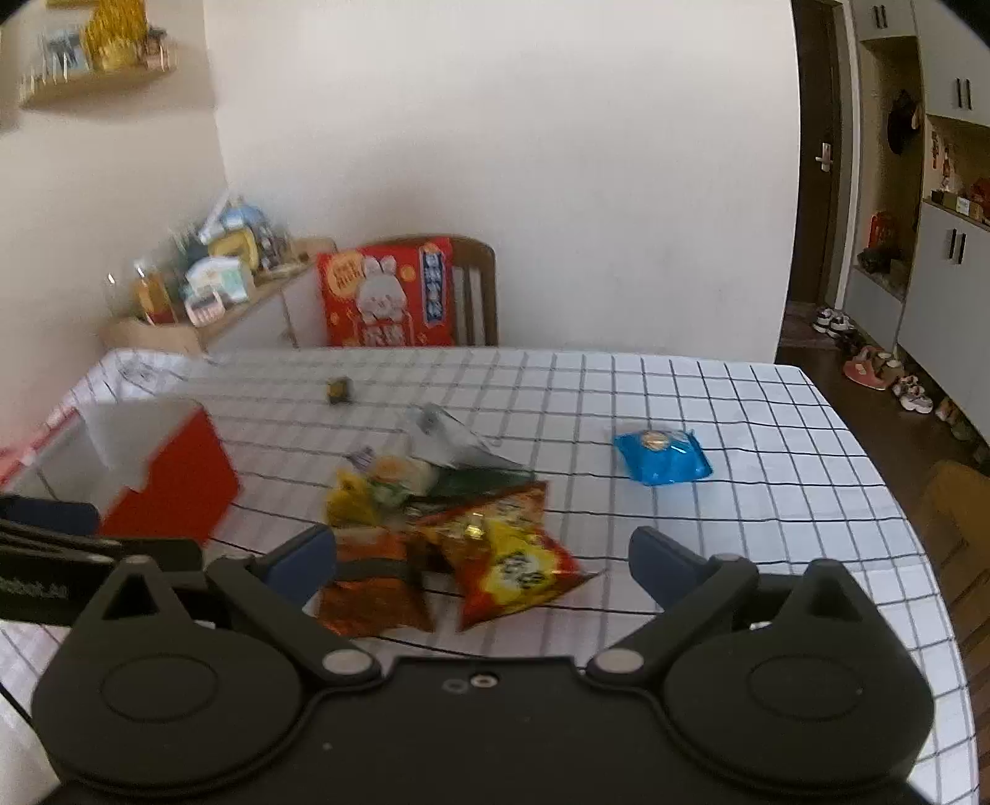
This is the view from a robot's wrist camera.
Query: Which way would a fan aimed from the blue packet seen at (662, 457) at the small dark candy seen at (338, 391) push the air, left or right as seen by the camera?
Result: left
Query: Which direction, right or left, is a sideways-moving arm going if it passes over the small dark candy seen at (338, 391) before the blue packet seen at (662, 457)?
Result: right
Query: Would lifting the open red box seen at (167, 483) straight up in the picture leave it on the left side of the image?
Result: yes
